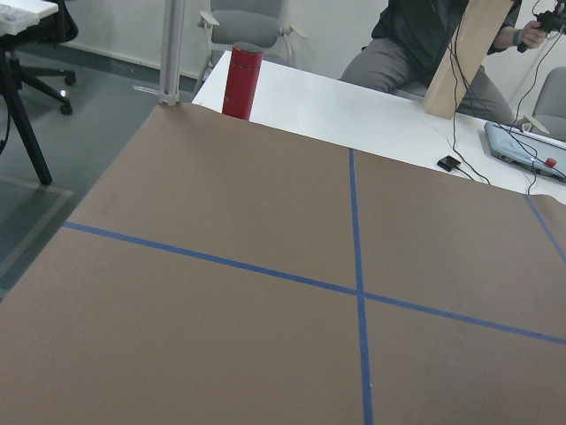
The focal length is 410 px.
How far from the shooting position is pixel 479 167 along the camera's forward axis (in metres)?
1.19

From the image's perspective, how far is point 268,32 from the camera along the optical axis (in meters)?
2.35

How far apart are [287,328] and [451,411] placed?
0.20 meters

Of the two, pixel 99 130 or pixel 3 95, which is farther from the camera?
pixel 99 130

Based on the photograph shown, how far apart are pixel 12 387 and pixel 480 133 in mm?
1455

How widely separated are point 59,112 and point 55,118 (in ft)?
0.23

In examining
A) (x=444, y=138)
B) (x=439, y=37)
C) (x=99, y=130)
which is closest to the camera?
(x=444, y=138)

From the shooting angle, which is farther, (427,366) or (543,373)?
(543,373)

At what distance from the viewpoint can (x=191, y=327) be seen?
1.513 feet

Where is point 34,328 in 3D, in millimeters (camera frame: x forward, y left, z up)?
(418, 253, -116)

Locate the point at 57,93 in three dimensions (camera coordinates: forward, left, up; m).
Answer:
(2.212, 1.221, 0.653)

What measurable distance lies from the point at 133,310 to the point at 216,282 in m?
0.10

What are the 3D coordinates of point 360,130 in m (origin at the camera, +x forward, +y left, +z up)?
(1.195, -0.225, 0.243)

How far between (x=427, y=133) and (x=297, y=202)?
784mm

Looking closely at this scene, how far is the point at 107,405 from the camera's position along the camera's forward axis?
14.94 inches

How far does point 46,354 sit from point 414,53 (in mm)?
1583

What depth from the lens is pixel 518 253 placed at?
2.366 ft

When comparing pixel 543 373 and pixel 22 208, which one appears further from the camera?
pixel 22 208

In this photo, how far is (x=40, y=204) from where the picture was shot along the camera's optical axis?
66.89 inches

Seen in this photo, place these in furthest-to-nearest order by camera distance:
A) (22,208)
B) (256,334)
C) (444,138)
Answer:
1. (22,208)
2. (444,138)
3. (256,334)

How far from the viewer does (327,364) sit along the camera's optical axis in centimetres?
46.7

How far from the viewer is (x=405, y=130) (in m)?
1.27

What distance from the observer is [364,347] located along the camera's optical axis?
1.625ft
